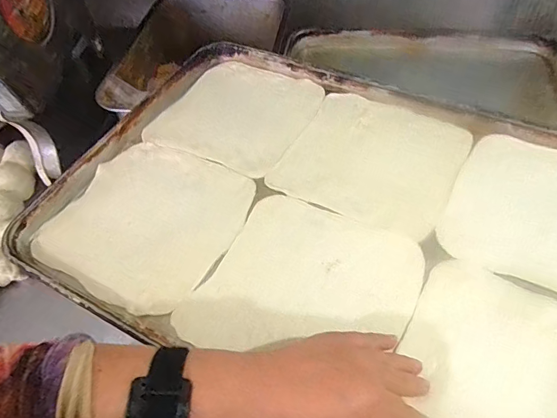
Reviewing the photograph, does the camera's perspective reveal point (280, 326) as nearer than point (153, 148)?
Yes

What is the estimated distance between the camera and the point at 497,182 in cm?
44.9

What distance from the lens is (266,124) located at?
545 mm

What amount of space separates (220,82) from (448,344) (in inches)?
17.37

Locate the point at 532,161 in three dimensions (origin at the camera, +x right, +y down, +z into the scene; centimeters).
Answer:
(27.9, -5.2, 45.9)

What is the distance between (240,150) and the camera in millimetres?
519

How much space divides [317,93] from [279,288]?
29.4 centimetres

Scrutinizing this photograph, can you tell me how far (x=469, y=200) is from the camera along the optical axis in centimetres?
44.2

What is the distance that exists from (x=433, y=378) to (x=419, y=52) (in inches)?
19.89

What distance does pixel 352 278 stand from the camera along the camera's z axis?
397 mm

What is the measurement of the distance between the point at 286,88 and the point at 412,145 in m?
0.193

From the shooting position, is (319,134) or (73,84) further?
(73,84)

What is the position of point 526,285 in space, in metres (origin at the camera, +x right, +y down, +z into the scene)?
(0.227, 0.070, 0.383)

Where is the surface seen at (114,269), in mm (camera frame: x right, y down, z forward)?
(-168, 62, 437)

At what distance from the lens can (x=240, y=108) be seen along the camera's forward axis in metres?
0.563

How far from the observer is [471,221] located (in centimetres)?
42.6

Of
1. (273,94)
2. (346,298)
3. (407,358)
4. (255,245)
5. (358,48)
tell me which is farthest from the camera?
(358,48)

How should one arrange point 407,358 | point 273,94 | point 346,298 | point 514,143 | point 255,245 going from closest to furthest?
1. point 407,358
2. point 346,298
3. point 255,245
4. point 514,143
5. point 273,94

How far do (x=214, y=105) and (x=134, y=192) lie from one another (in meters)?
0.167

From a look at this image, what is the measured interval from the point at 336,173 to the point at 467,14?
26.32 inches

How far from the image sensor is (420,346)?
1.169ft

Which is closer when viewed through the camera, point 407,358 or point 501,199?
point 407,358

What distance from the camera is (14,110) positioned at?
0.602 meters
